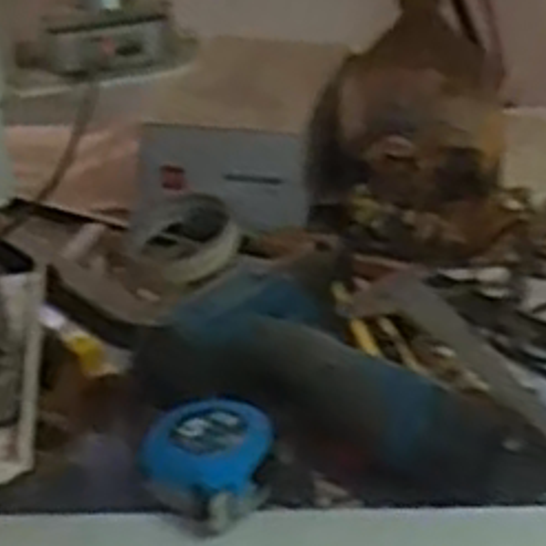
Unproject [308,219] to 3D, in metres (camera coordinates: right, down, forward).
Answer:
(0.027, -0.040, 0.990)

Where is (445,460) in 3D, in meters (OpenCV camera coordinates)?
(0.089, 0.097, 0.668)

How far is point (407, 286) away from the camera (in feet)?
2.735

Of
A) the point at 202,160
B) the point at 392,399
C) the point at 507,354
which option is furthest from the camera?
the point at 202,160

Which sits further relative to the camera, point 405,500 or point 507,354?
point 507,354

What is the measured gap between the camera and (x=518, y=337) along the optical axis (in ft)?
2.675

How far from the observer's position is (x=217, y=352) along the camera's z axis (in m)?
0.706

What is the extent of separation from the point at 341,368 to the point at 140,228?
0.320 m

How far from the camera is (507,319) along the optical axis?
0.832 m

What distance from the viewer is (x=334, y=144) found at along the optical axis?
0.999 metres

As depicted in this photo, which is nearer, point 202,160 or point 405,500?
point 405,500

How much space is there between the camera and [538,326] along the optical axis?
0.822 metres

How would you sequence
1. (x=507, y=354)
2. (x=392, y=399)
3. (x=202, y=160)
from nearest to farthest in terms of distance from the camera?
(x=392, y=399)
(x=507, y=354)
(x=202, y=160)

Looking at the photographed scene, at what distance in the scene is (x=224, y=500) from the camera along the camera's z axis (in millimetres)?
647

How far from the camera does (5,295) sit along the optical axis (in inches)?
28.11

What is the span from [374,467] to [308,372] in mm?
63

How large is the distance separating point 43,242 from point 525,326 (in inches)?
14.99

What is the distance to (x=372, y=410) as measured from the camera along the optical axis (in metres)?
0.684

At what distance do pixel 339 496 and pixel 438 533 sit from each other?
6.0 centimetres

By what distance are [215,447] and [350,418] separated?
7.6cm

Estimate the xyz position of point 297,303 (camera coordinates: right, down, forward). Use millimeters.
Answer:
(14, 18, 765)

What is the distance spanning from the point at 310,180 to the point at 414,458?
36.9 cm
